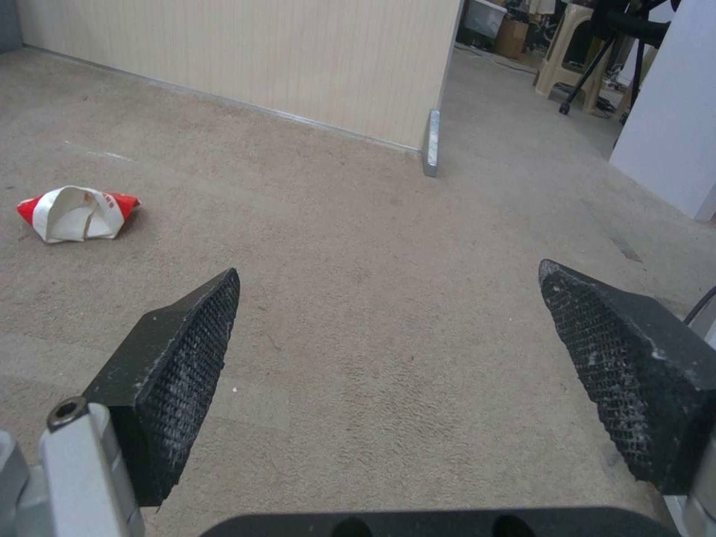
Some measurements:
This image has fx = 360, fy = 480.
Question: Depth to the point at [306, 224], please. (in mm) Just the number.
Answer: 780

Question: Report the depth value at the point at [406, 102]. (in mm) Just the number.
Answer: 1149

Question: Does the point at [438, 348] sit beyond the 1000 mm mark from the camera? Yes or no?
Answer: no

